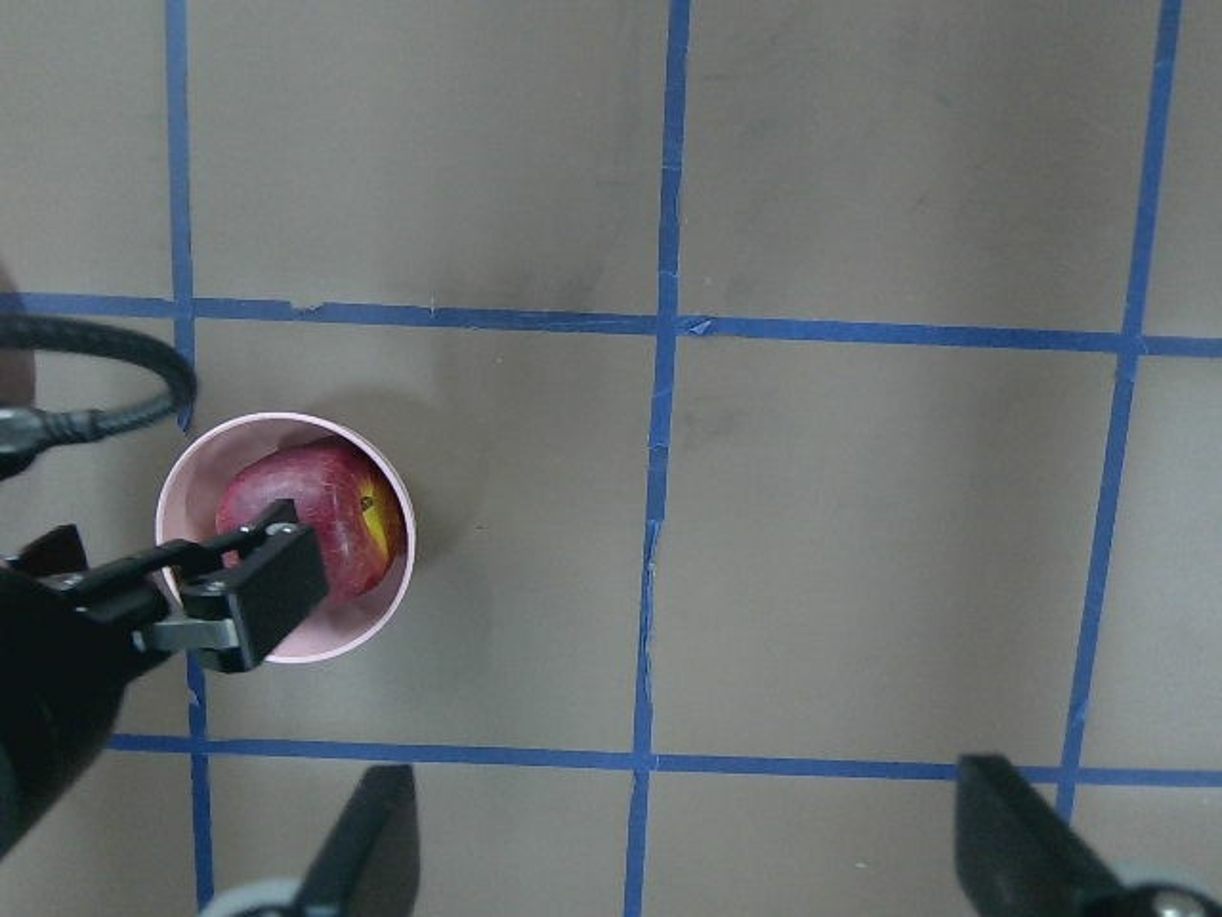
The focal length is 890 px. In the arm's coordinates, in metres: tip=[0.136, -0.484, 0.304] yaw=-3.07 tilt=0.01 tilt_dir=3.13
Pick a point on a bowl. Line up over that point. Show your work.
Bowl: pixel (346, 640)
Spot straight below the gripper: (638, 511)
Error right in the picture ≈ -0.140 m
Error up in the picture ≈ -0.050 m
Picture right, in the arm's axes = (cos(yaw), sin(yaw)) = (cos(-3.07), sin(-3.07)) = (-0.997, -0.072)
Picture up, in the arm's axes = (-sin(yaw), cos(yaw)) = (0.072, -0.997)
Move = error right * picture right + error up * picture up = -0.140 * (-0.997, -0.072) + (-0.050) * (0.072, -0.997) = (0.136, 0.060) m
New position = tip + move = (0.136, -0.484) + (0.136, 0.060) = (0.272, -0.424) m
Distance to move = sqrt(0.136^2 + 0.060^2) = 0.149 m
Lined up before the move (within 0.02 m)? 0.149 >= 0.02, so no
